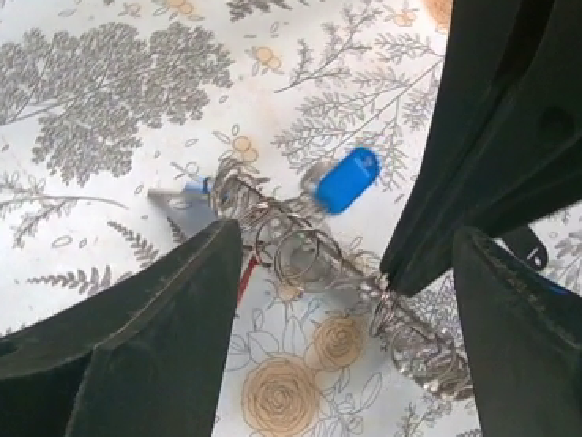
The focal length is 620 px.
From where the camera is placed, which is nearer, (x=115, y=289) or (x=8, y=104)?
(x=115, y=289)

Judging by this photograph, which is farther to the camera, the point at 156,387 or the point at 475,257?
the point at 475,257

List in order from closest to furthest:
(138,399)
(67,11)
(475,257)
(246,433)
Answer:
(138,399)
(475,257)
(246,433)
(67,11)

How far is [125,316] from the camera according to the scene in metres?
0.091

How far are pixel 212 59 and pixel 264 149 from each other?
61mm

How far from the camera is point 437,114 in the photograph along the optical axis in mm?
154

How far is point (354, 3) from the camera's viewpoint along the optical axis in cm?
39.9

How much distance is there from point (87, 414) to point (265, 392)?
25.3cm

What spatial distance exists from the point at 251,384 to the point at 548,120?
0.223 m

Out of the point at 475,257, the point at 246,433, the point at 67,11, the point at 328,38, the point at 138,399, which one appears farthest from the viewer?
the point at 328,38

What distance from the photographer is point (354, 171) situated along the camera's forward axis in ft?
1.160

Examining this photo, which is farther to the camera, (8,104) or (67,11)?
(67,11)

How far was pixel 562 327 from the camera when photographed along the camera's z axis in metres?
0.082

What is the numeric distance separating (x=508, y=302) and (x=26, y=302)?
0.251 m

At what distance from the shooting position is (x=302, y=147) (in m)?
0.358

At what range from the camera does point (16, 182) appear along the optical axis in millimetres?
306

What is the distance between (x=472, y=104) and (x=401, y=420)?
231 millimetres

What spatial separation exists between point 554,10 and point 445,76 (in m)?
0.040

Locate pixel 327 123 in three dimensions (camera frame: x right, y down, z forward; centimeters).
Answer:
(2.2, -5.7, 36.7)

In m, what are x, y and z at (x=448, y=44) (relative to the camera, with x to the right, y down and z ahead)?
(0.037, -0.041, 0.141)

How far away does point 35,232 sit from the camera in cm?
30.2

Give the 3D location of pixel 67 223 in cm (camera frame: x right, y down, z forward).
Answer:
(-10.6, 0.2, 30.8)

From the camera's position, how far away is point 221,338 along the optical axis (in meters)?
0.134
